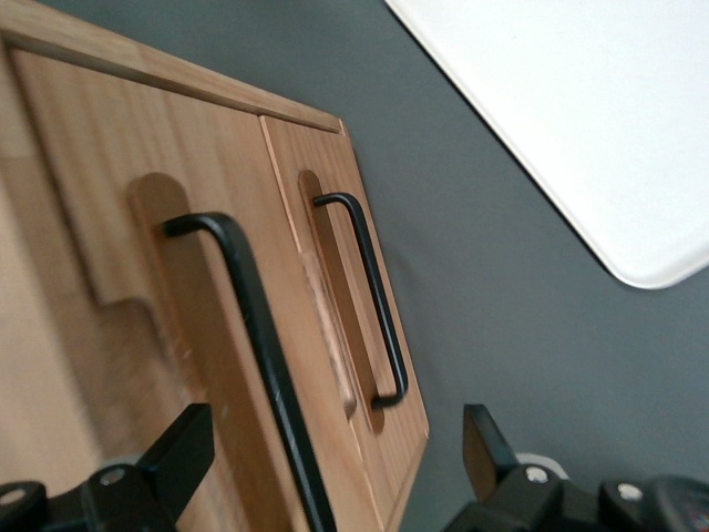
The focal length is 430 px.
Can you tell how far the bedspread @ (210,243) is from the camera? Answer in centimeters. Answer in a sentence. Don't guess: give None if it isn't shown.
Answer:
None
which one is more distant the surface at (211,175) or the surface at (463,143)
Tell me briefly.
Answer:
The surface at (463,143), by depth.
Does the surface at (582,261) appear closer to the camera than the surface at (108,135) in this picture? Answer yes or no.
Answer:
no
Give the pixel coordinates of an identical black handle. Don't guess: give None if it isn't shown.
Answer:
(378,296)
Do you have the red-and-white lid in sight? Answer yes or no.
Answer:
no
